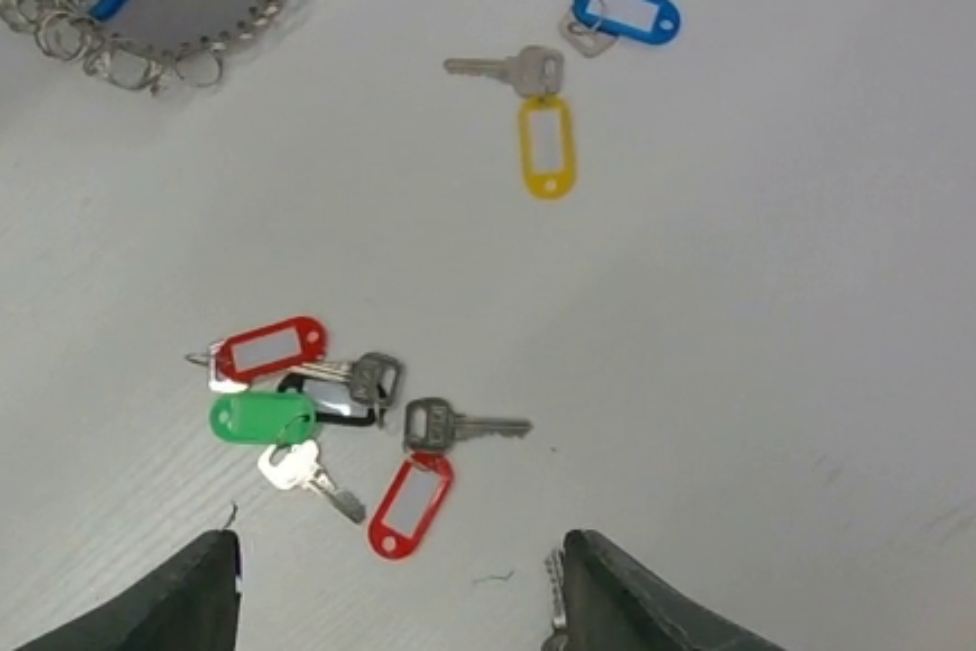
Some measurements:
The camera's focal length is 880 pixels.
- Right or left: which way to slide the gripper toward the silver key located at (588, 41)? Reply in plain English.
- Pretty sure it's right.
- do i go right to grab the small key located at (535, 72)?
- yes
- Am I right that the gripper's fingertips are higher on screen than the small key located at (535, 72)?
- No.
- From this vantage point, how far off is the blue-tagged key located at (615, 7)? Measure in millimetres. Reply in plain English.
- Roughly 390 millimeters from the viewpoint.
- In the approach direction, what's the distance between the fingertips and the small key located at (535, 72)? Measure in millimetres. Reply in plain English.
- 297 millimeters in the pointing direction.
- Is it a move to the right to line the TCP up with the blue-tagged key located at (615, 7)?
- yes
